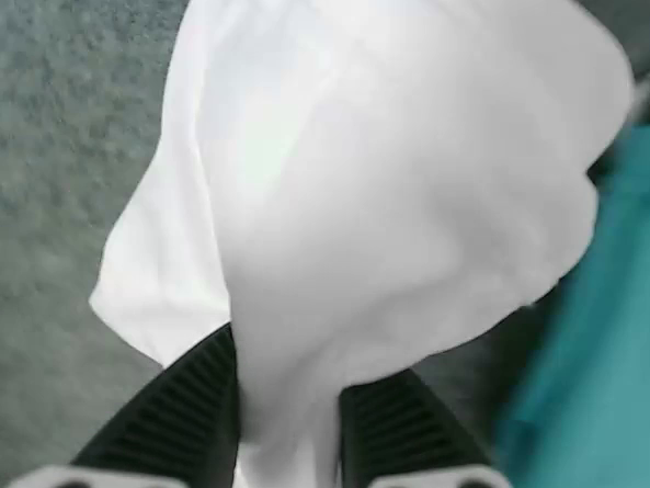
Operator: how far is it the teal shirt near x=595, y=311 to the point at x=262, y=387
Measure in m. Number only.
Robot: 0.145
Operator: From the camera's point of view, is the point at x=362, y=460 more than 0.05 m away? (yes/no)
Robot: yes
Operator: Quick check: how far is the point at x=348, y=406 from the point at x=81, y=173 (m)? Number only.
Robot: 0.177
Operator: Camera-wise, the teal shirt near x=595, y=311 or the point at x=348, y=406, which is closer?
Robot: point at x=348, y=406
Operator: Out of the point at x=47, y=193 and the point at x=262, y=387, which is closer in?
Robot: point at x=262, y=387
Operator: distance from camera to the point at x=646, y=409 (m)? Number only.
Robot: 0.202
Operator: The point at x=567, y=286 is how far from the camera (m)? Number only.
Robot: 0.200
